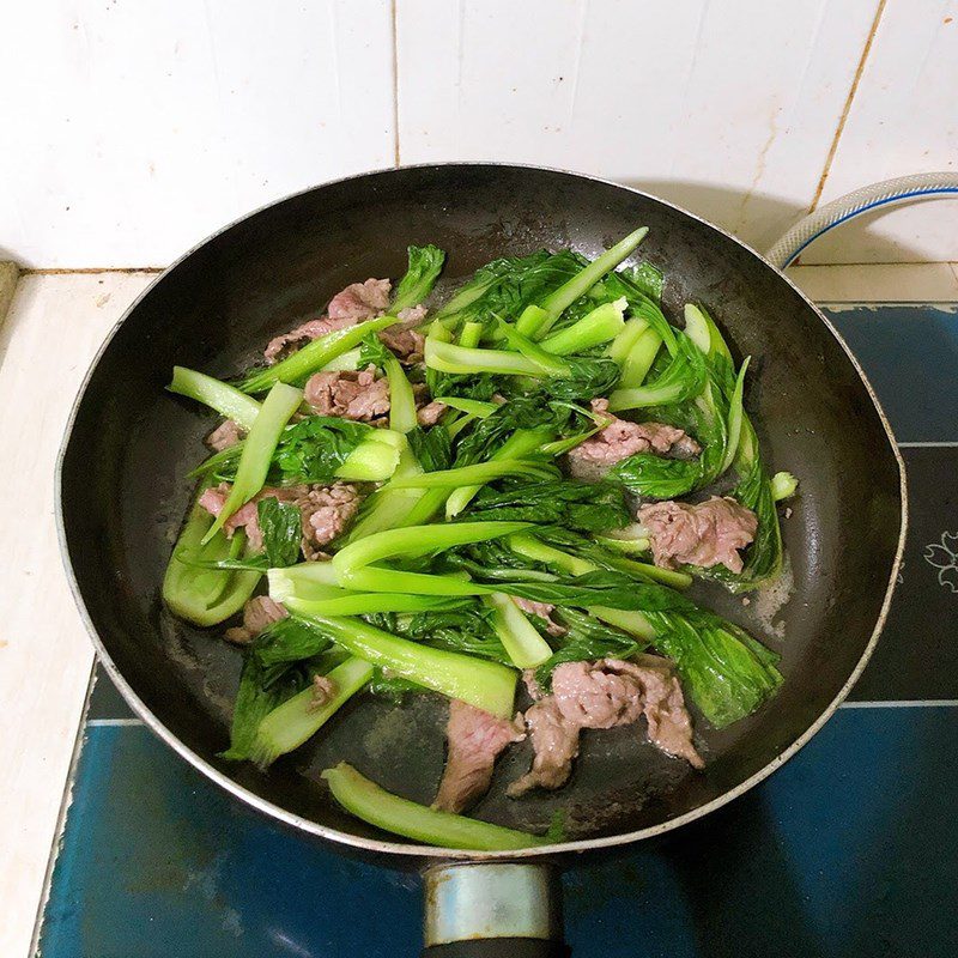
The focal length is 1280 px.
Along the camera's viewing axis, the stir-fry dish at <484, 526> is 44 cm out.
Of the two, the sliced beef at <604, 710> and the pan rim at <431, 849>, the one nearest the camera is the pan rim.
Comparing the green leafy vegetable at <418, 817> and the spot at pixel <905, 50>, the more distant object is the spot at pixel <905, 50>.
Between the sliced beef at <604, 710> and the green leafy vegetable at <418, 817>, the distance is 7 cm.
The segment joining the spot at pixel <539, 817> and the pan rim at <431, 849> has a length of 6 cm.
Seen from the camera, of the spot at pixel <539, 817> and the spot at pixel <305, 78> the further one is the spot at pixel <305, 78>.
